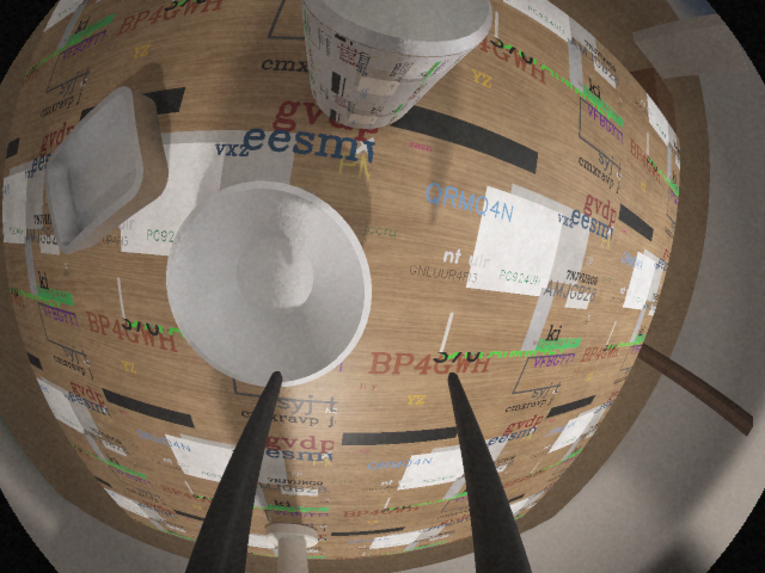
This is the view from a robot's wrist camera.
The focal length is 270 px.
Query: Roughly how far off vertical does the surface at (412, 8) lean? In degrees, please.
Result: ~90°
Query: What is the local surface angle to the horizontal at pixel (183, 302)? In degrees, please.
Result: ~54°
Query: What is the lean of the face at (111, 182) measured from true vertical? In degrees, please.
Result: ~90°
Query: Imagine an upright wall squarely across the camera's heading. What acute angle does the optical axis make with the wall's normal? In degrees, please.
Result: ~69°
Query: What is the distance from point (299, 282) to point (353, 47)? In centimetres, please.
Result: ~14.7cm
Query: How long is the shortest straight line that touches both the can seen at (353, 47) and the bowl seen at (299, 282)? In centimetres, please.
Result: ~5.2cm
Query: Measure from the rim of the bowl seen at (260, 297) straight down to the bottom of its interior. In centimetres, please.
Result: ~4.0cm
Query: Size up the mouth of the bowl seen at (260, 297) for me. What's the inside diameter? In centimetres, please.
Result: ~11.7cm
